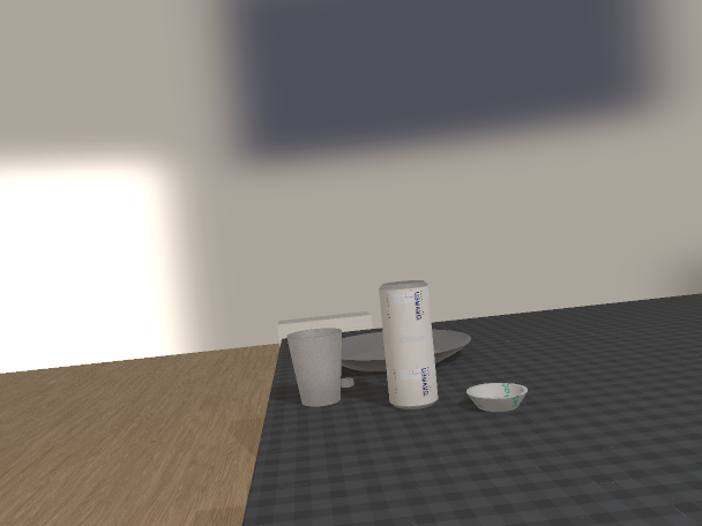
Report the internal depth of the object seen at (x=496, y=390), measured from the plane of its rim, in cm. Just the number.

1.3

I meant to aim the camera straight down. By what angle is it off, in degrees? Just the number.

88

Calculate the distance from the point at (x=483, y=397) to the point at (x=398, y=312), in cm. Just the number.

12.0

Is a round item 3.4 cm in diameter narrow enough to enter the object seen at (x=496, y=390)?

yes

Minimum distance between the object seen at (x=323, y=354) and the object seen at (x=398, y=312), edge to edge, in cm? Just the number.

5.5

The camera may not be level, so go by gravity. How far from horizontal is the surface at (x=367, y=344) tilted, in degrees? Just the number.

30

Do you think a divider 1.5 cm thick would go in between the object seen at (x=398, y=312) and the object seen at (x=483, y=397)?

yes

